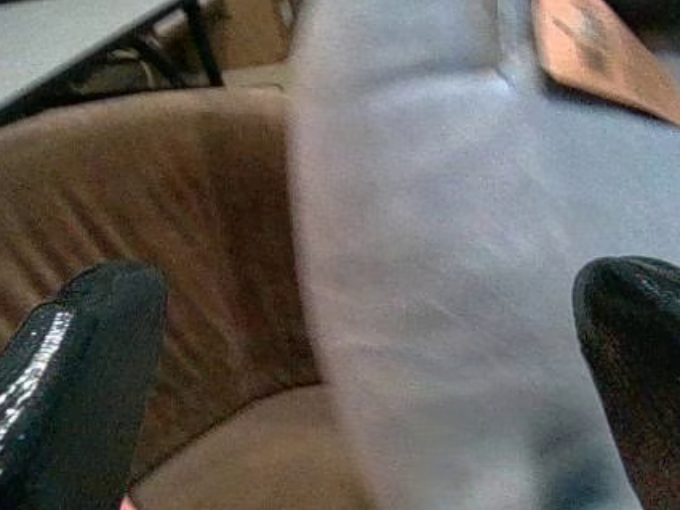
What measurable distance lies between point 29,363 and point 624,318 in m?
0.074

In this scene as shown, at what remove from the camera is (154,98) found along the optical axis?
0.763 meters

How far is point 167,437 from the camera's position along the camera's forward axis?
0.733 metres

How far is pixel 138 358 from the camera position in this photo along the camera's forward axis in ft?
0.286

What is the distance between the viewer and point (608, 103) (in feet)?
0.611

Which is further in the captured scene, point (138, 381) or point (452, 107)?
point (452, 107)

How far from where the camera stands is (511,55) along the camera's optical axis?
0.184 m

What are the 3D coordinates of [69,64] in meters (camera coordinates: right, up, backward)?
(-0.394, 0.277, -0.929)

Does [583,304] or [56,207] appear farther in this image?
[56,207]

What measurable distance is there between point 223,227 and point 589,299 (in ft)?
2.106

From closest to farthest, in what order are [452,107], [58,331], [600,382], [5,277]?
[58,331] → [600,382] → [452,107] → [5,277]

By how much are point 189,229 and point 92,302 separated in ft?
2.123

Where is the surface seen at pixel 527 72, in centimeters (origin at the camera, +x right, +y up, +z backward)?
(5.2, 5.1, -18.3)

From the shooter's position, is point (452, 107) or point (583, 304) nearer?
point (583, 304)

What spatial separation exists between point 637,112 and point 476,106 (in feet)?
0.163

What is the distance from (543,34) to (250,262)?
57.1 centimetres

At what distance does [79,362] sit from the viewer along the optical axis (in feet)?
0.229

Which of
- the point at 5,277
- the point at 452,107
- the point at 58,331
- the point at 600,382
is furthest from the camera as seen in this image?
the point at 5,277

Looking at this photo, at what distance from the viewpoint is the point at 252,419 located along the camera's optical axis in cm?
78.0

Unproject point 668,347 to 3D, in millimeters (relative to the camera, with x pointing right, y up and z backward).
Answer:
(39, -11, -79)

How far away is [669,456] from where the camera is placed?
8.0cm

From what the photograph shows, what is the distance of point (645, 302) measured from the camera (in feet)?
0.275

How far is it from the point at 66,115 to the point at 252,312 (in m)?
0.310
